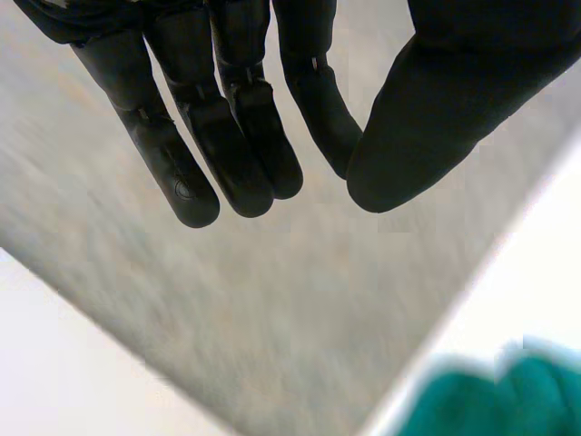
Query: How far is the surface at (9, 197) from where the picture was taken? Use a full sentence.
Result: The photo places the surface at (9, 197) at a depth of 0.476 meters.
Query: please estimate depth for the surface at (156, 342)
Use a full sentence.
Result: The estimated depth of the surface at (156, 342) from the camera is 0.466 meters.
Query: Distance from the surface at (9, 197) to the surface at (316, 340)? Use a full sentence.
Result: Between the surface at (316, 340) and the surface at (9, 197), the distance is 0.454 meters.
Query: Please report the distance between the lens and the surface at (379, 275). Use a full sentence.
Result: The estimated depth of the surface at (379, 275) from the camera is 0.473 meters.
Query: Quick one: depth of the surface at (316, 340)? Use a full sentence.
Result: The surface at (316, 340) sits 0.468 meters from the camera.
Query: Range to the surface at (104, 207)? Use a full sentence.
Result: The surface at (104, 207) has a depth from the camera of 0.475 meters.
